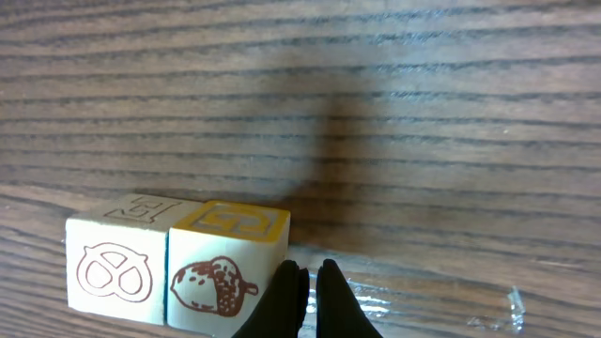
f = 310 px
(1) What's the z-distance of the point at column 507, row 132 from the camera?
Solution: It's 9.6 cm away.
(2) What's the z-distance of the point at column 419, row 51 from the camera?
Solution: It's 9.5 cm away.
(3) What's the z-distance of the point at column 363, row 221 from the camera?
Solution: It's 10.6 cm away.
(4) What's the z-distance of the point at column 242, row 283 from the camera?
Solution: It's 8.3 cm away.
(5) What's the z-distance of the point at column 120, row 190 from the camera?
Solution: It's 11.5 cm away.
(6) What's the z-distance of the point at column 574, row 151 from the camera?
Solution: It's 9.5 cm away.
